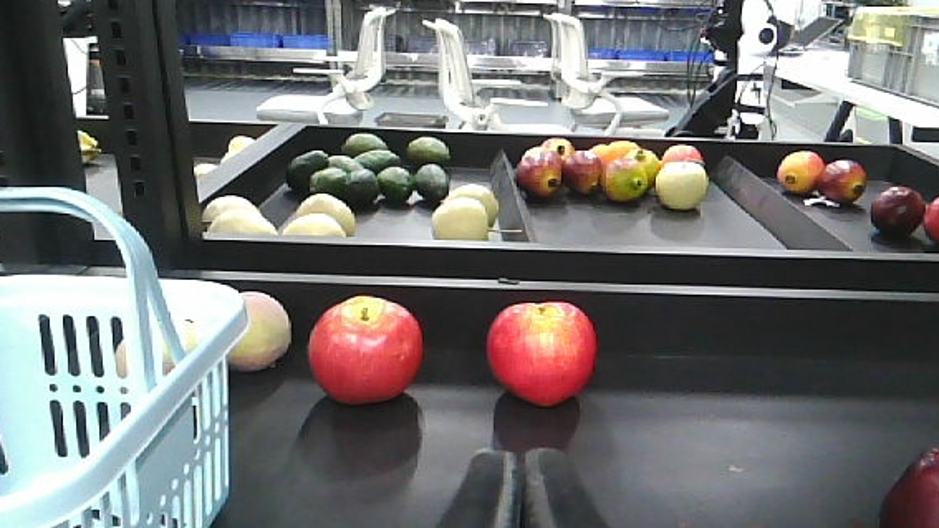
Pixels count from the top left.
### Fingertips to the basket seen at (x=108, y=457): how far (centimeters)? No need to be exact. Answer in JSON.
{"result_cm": 30}

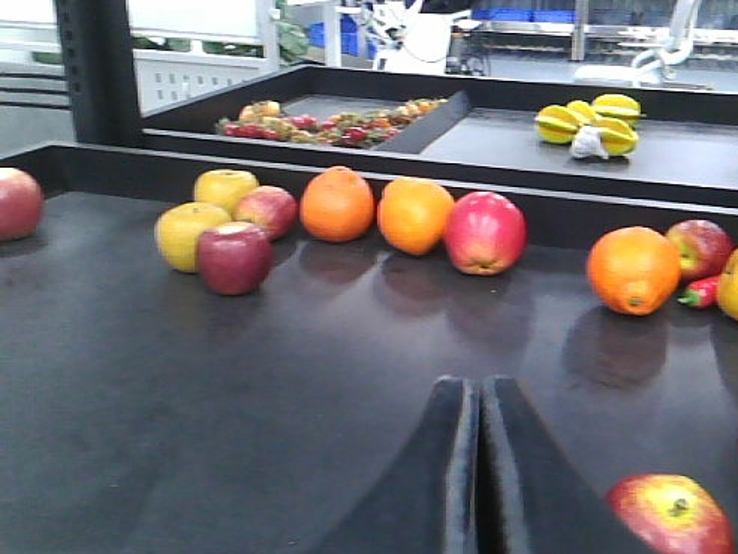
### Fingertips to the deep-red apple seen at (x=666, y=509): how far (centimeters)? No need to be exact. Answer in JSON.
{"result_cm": 31}

